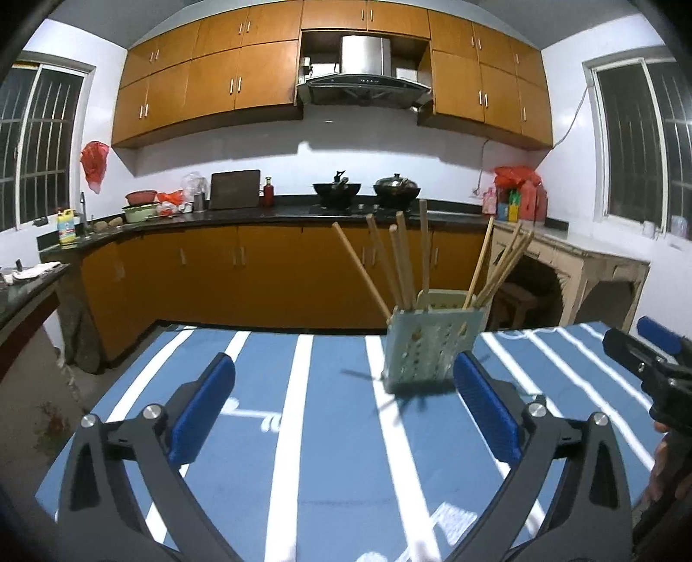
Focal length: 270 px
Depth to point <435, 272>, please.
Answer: 1.56m.
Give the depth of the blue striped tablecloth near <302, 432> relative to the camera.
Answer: 0.29m.
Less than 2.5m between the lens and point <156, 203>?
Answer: Yep.
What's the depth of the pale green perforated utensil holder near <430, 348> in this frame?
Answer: 0.34m.
